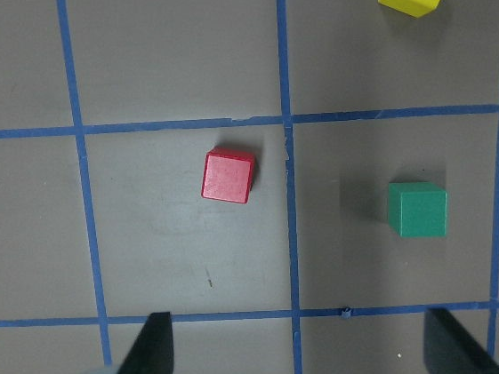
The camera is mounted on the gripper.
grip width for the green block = 0.059 meters
